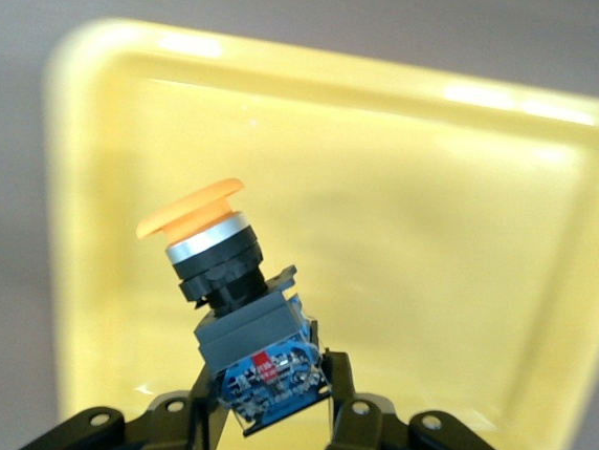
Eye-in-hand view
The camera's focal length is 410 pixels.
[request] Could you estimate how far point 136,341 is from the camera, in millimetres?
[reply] 261 mm
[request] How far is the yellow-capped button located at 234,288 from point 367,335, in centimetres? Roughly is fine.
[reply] 16 cm
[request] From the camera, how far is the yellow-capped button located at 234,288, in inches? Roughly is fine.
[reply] 5 in
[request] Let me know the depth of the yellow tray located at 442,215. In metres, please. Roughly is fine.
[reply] 0.25 m
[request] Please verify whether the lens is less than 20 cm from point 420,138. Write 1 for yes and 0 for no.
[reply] 0
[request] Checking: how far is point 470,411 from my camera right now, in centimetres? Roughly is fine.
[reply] 30 cm
